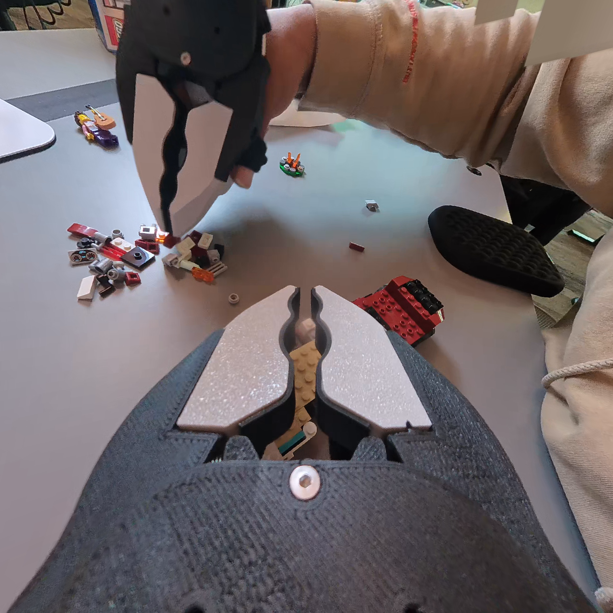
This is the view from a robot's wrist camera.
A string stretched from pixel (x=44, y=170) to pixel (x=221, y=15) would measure 7.9 in.
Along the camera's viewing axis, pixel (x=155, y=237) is 8.3 in out.
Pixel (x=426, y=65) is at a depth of 8.4 in.
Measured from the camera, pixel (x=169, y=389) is 2.8 in away.
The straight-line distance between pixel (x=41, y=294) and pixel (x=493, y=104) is 15.4 in.
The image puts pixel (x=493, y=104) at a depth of 9.3 in.
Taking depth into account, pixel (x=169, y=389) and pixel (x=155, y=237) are 7.1 in apart.
